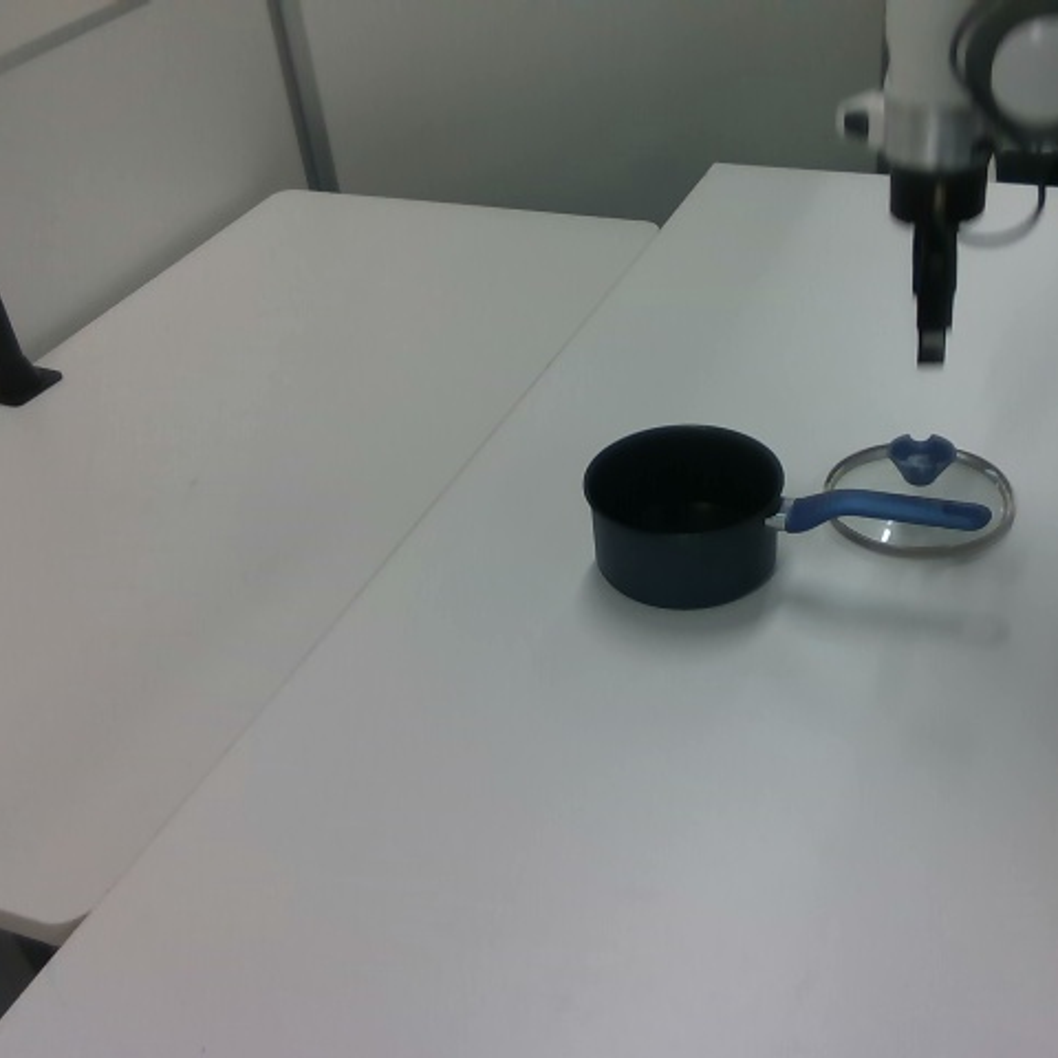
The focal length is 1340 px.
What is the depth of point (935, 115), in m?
0.986
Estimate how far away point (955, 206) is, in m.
1.035
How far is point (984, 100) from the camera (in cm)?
89.2
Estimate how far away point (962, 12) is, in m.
0.939
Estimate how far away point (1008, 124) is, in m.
0.891
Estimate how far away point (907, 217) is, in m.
1.053
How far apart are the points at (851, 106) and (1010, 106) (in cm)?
20.5
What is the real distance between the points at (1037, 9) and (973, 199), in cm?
20.2
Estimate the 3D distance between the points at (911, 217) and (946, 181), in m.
0.039
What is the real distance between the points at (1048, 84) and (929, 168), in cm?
17.2
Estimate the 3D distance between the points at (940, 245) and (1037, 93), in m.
0.201
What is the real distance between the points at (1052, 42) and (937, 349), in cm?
29.2
